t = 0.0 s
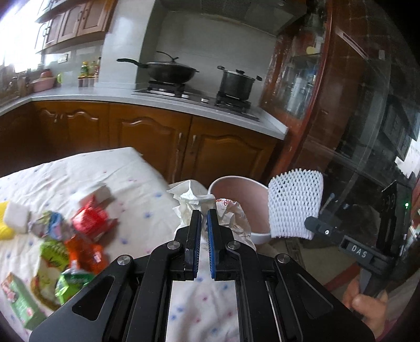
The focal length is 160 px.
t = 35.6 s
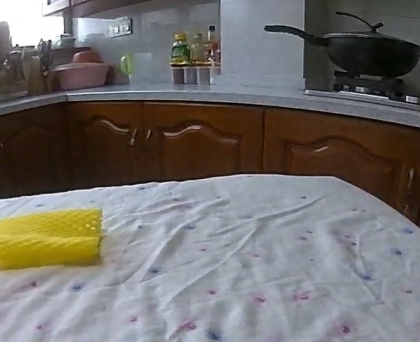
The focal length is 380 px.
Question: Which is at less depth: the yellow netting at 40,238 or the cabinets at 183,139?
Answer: the yellow netting

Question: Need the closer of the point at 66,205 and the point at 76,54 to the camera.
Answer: the point at 66,205

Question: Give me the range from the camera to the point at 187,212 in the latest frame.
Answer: 48.4 cm

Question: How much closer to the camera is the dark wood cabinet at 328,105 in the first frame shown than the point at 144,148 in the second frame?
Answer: 80.8 cm

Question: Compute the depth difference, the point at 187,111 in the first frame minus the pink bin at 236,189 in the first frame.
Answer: 25.3 cm

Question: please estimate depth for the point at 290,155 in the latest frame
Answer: 102.9 cm

